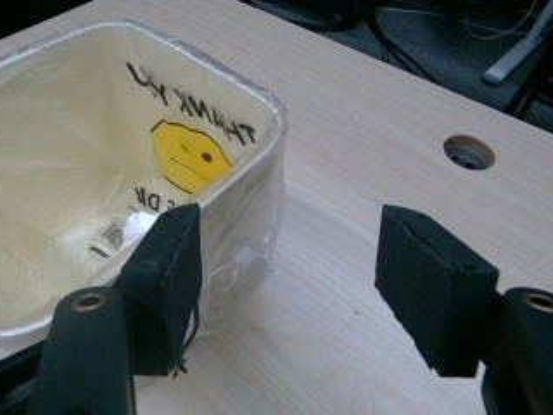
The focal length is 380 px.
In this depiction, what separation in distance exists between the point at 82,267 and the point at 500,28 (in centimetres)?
208.6

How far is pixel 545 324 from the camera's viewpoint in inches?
2.47

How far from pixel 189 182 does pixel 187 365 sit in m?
0.133

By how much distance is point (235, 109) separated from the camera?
205 millimetres

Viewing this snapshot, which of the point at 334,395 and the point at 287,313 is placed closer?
the point at 334,395

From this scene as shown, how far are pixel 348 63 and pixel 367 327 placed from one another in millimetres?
325

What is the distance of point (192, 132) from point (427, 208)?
216 millimetres

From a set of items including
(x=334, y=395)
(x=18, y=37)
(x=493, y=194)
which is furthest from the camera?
(x=18, y=37)

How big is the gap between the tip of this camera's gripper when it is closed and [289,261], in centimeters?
19.1

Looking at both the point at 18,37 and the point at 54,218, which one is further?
the point at 18,37

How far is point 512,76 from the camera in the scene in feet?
5.094

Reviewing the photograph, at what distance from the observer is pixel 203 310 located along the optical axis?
184 mm

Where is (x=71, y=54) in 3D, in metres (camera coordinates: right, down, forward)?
(-0.126, -0.094, 0.223)

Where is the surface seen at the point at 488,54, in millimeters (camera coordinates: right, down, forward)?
(904, -656, 1646)

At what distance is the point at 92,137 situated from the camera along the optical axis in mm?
264

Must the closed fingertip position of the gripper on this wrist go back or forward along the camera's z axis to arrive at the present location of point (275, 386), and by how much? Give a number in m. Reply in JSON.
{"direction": "forward", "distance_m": 0.133}

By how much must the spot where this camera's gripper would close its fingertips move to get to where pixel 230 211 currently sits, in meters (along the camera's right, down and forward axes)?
(-0.024, -0.005, 0.055)

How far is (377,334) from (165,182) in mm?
199

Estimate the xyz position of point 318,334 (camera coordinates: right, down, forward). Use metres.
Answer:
(0.030, 0.090, 0.267)

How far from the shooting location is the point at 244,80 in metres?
0.198

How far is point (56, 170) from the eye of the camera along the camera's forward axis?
255mm

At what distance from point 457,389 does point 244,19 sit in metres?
0.487

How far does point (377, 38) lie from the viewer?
65.81 inches

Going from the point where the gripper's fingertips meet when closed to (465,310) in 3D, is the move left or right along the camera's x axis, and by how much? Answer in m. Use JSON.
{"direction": "right", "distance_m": 0.033}

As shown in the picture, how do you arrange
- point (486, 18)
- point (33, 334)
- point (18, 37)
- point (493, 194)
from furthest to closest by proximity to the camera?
1. point (486, 18)
2. point (18, 37)
3. point (493, 194)
4. point (33, 334)

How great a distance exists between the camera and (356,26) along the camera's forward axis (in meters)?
1.731

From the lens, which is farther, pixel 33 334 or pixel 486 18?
pixel 486 18
